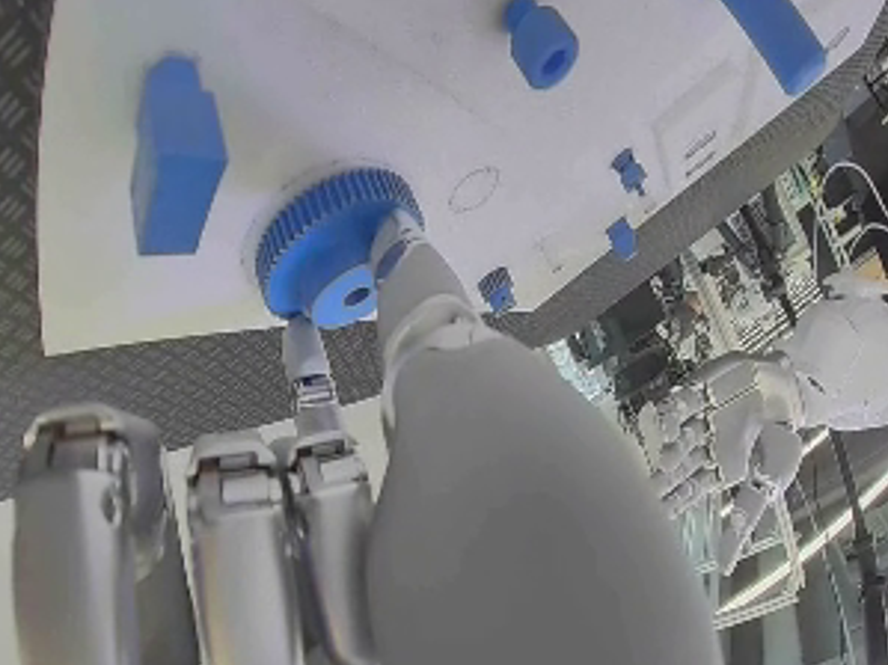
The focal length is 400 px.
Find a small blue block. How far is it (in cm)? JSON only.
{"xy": [182, 152], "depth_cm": 5.4}
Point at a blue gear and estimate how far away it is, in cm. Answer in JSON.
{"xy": [310, 256], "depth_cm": 12.1}
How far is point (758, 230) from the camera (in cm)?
64.8
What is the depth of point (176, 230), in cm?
6.5
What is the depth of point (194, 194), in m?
0.06
